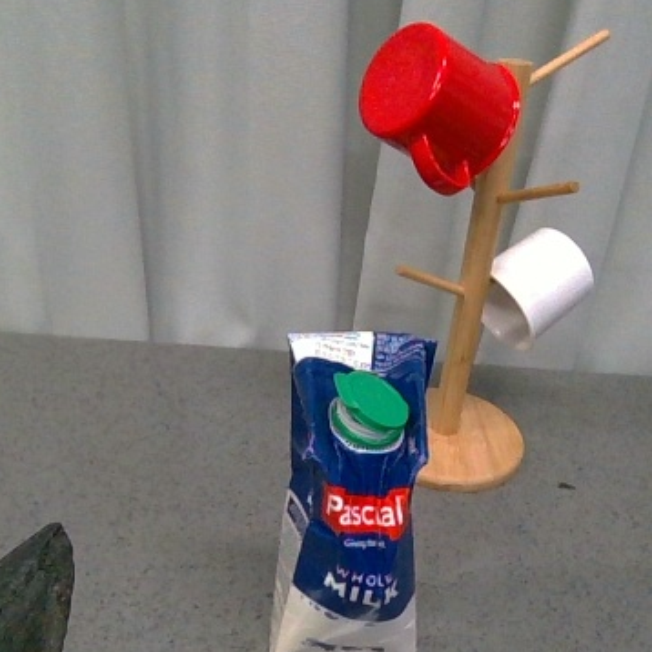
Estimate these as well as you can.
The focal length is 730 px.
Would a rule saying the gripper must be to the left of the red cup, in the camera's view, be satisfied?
yes
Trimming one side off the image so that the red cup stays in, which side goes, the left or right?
left
